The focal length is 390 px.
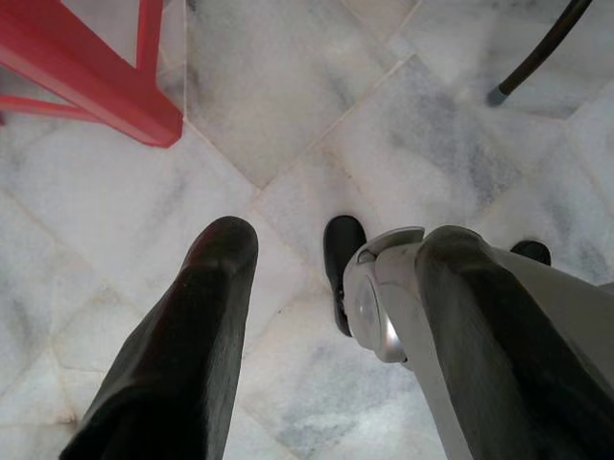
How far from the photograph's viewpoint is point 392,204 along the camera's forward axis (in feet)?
2.076

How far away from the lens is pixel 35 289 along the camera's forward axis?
2.134ft

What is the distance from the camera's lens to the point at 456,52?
61.8 cm

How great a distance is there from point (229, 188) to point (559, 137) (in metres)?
0.542

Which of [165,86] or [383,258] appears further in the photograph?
[165,86]

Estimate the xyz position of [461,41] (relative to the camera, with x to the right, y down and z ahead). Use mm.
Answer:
(243, -303, 617)

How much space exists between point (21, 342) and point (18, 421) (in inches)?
5.45

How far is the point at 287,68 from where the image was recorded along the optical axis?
620mm

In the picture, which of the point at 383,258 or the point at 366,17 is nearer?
the point at 383,258

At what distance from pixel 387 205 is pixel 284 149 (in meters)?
0.189

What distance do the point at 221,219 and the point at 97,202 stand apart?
0.628 metres

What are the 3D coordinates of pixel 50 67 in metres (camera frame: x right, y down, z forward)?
(-0.248, -0.157, 0.370)

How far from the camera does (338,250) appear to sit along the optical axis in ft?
2.006

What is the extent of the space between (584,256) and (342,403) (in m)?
0.471

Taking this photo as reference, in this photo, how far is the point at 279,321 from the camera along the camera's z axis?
64.3cm

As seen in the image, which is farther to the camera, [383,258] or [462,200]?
[462,200]

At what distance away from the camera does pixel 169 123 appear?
0.585 m

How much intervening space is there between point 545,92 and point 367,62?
0.953 feet

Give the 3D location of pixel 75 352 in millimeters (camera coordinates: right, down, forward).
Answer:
(-398, 206, 657)

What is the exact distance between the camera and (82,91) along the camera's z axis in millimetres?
419

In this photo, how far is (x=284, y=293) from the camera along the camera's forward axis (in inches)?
25.21
